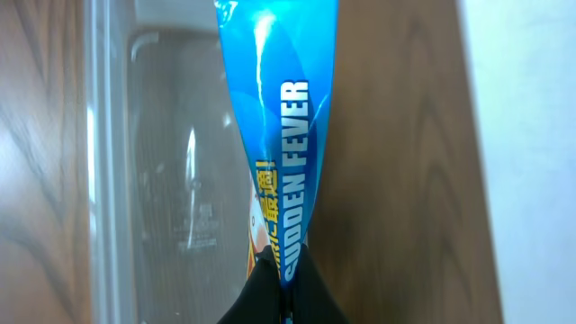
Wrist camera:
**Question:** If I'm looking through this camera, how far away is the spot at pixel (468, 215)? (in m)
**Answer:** approximately 0.425 m

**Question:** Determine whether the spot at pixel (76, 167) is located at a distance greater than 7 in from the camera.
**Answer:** yep

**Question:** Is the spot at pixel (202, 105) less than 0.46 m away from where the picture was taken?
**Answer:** yep

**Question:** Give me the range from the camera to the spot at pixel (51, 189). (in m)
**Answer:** approximately 0.235 m

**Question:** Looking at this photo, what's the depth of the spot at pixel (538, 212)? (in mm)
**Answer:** approximately 386 mm

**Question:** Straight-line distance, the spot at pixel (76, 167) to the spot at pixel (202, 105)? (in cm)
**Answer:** approximately 12.0 cm

